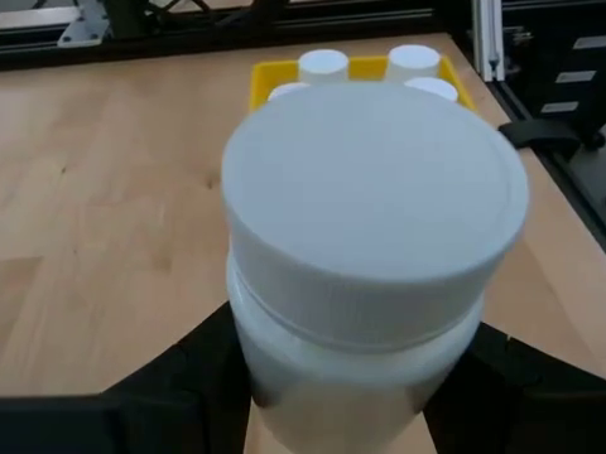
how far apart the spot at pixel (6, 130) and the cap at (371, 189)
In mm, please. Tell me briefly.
About 450 millimeters, straight-line.
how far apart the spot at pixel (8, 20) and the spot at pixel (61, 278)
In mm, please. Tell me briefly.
About 478 millimeters, straight-line.
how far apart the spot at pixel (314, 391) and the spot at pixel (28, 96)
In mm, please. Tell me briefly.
About 488 millimeters, straight-line.
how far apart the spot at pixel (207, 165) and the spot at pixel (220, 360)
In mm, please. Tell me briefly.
About 284 millimeters, straight-line.
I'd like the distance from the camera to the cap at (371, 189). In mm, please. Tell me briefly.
Depth: 49 millimeters.
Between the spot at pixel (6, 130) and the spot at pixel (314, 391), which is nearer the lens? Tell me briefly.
Should be the spot at pixel (314, 391).
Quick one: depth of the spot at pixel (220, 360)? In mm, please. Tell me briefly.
Estimated at 68 millimeters.
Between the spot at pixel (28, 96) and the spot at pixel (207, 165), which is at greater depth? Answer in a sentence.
The spot at pixel (28, 96) is deeper.
